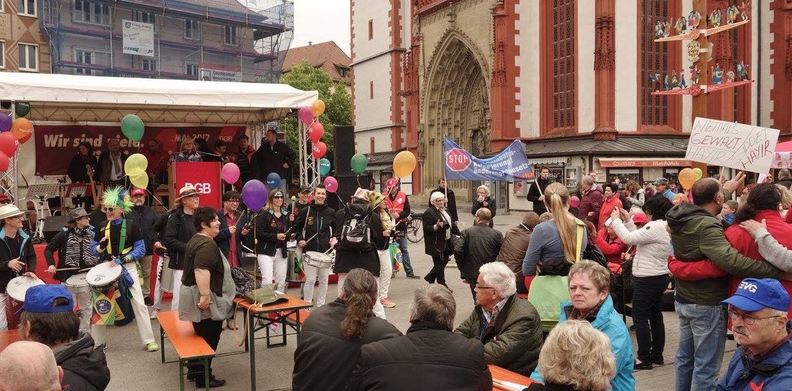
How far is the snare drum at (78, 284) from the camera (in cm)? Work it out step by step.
Edge pixels: (62, 283), (87, 283)
Real size ≈ 29.8 cm
Size in pixels = 87 - 62 = 25 px
Focal length ≈ 630 px
Depth = focal length * real size / size in pixels = 630 * 29.8 / 25 = 751.0 cm
